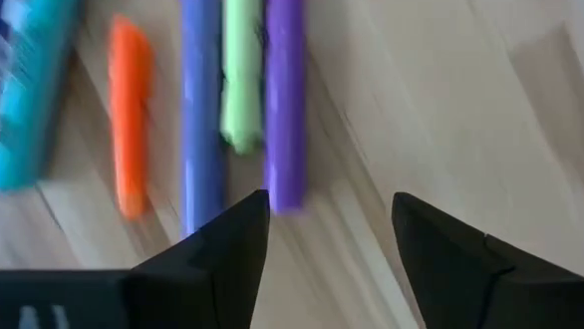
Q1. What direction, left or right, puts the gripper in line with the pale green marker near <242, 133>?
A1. left

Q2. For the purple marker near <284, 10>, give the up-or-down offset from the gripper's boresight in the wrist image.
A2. 6.6 cm up

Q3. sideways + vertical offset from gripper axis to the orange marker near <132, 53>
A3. 9.0 cm left / 4.8 cm up

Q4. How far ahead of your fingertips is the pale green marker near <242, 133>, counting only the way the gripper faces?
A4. around 3.7 cm

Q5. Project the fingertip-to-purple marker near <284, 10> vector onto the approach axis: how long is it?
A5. around 5.6 cm

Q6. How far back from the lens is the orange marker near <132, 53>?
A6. around 14.5 cm

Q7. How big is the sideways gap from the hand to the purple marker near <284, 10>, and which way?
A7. 2.1 cm left

